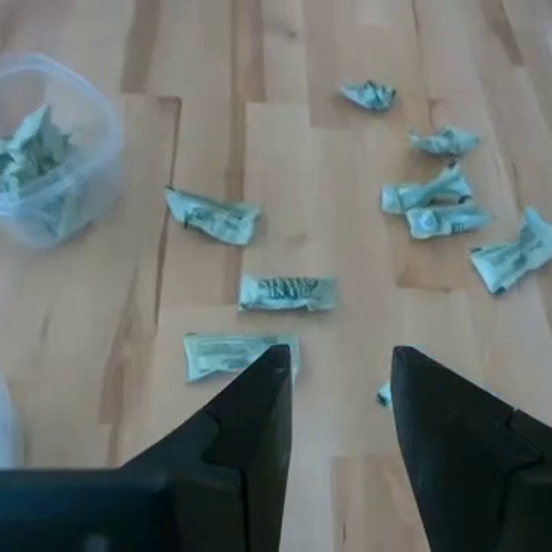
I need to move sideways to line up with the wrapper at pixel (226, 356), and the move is 5 centimetres left.
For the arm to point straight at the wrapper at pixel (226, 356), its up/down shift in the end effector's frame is 6 centimetres down.
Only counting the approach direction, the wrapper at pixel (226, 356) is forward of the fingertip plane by 12 centimetres.
